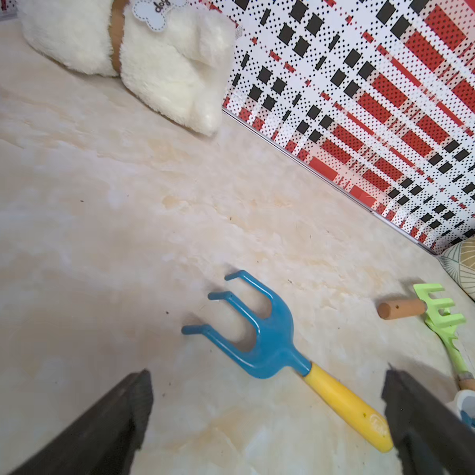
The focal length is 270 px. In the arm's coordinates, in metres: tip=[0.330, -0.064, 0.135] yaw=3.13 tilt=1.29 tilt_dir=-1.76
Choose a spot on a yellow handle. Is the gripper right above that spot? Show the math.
Yellow handle: at (348, 405)
Spot straight below the gripper: (163, 442)
Error right in the picture ≈ 0.152 m
Error up in the picture ≈ 0.034 m
Picture right, in the arm's axes = (cos(yaw), sin(yaw)) = (cos(3.13), sin(3.13)) = (-1.000, 0.012)
Picture up, in the arm's axes = (-sin(yaw), cos(yaw)) = (-0.012, -1.000)
Move = error right * picture right + error up * picture up = 0.152 * (-1.000, 0.012) + 0.034 * (-0.012, -1.000) = (-0.152, -0.032) m
New position = tip + move = (0.330, -0.064) + (-0.152, -0.032) = (0.178, -0.096) m
Length of the move = sqrt((-0.152)^2 + (-0.032)^2) = 0.155 m
Lined up (within 0.02 m)? 0.155 >= 0.02, so no
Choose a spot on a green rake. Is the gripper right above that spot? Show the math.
Green rake: at (436, 316)
Spot straight below the gripper: (163, 442)
Error right in the picture ≈ 0.370 m
Error up in the picture ≈ 0.172 m
Picture right, in the arm's axes = (cos(yaw), sin(yaw)) = (cos(3.13), sin(3.13)) = (-1.000, 0.012)
Picture up, in the arm's axes = (-sin(yaw), cos(yaw)) = (-0.012, -1.000)
Move = error right * picture right + error up * picture up = 0.370 * (-1.000, 0.012) + 0.172 * (-0.012, -1.000) = (-0.372, -0.168) m
New position = tip + move = (0.330, -0.064) + (-0.372, -0.168) = (-0.042, -0.232) m
Length of the move = sqrt((-0.372)^2 + (-0.168)^2) = 0.408 m
Lined up (within 0.02 m)? 0.408 >= 0.02, so no
